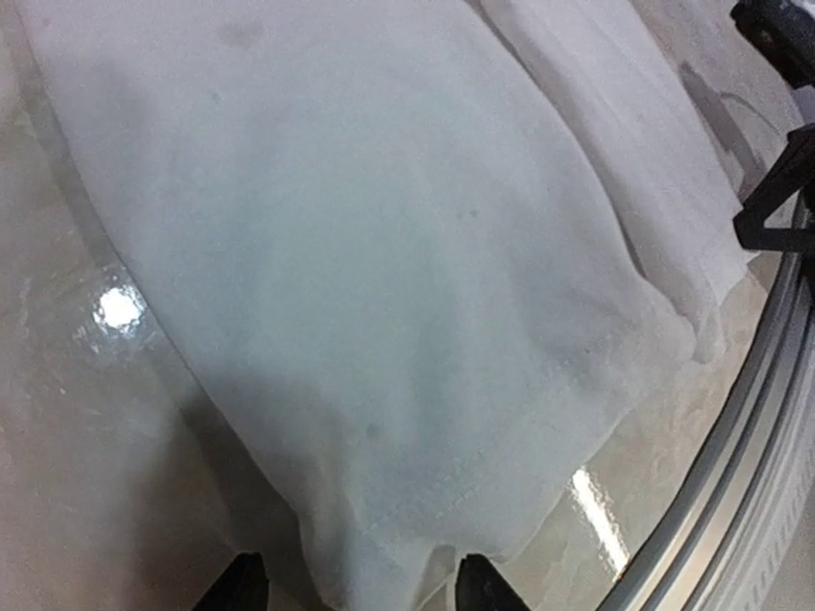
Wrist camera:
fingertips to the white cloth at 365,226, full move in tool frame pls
right 0.1 centimetres, then up 6.3 centimetres, then forward 4.7 centimetres

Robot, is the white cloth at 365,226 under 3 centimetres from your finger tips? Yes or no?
no

